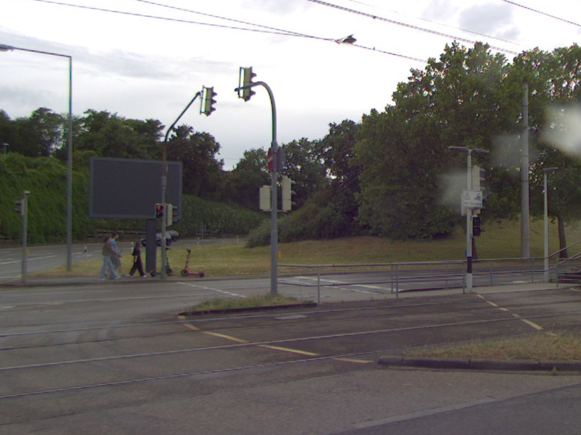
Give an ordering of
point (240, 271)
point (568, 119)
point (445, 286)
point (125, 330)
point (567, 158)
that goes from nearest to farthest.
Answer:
point (125, 330) < point (445, 286) < point (240, 271) < point (567, 158) < point (568, 119)

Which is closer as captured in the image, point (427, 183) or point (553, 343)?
point (553, 343)

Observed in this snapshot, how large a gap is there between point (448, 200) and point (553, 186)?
19.7 meters

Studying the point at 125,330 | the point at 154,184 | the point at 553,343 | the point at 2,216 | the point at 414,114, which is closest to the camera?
the point at 553,343

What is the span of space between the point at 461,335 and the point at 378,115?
34.5m

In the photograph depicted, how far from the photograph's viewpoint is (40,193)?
73712 mm

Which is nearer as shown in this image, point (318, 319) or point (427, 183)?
point (318, 319)

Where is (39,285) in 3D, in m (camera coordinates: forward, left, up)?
(20.25, 8.26, -2.19)

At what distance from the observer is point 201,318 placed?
10829 millimetres

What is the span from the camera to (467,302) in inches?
510

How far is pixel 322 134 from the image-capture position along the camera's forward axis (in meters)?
75.1

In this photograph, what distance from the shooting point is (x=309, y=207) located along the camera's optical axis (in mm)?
65702

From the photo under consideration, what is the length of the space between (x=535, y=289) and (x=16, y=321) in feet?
42.4

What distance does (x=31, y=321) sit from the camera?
1094 cm

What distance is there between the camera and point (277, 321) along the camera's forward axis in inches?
413

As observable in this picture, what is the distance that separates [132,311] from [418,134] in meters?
31.6

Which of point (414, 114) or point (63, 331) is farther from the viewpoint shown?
point (414, 114)

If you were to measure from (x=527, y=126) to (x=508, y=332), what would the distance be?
42.9 metres

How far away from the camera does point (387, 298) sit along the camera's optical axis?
1373 cm

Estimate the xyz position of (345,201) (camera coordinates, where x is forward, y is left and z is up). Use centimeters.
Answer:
(6104, -593, 165)

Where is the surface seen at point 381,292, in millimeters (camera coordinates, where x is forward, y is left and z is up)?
(15118, -2435, -1900)

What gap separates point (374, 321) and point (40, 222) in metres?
68.4

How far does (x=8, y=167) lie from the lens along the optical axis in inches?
2774
